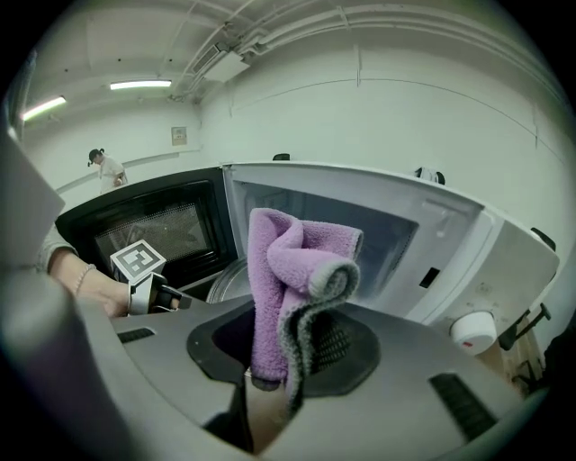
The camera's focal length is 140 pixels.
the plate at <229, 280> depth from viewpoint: 9.9 inches.
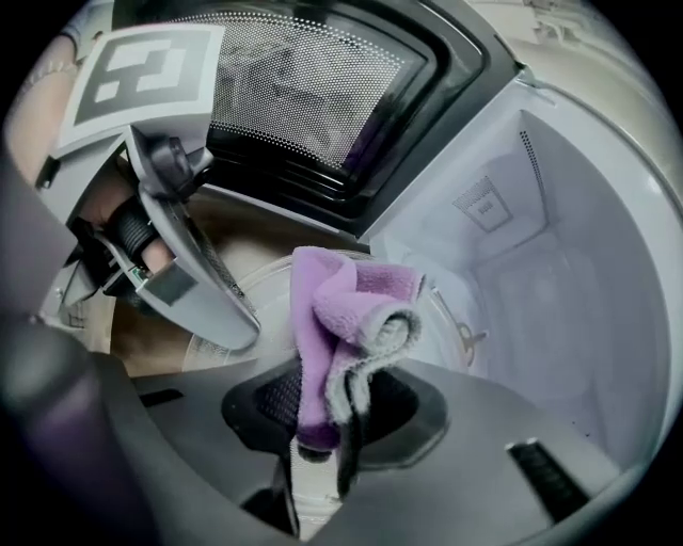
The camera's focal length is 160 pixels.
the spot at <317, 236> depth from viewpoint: 8.1 inches.
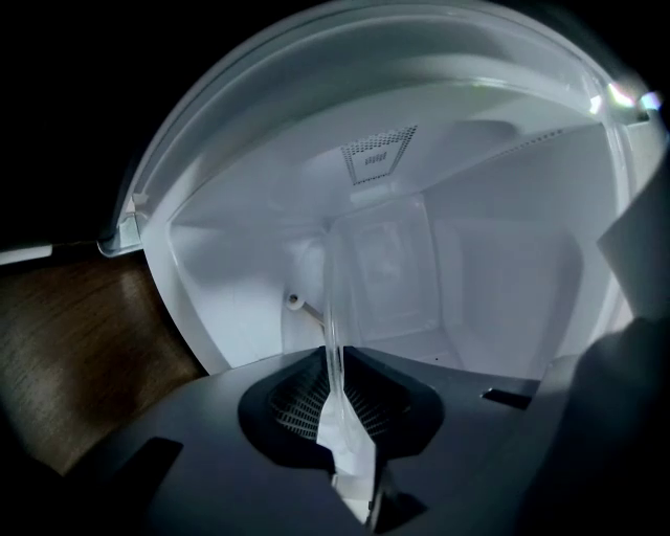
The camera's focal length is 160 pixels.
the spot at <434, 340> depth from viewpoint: 10.5 inches.
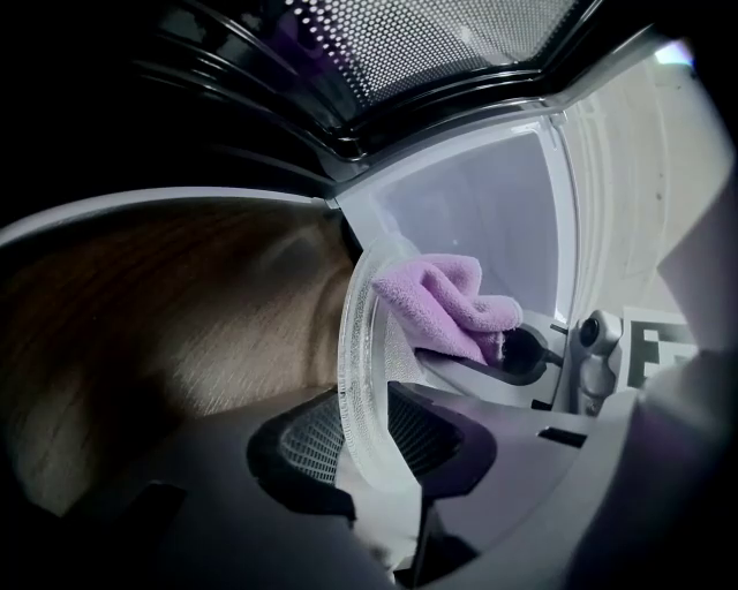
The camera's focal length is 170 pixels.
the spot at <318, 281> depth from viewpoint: 5.3 inches.
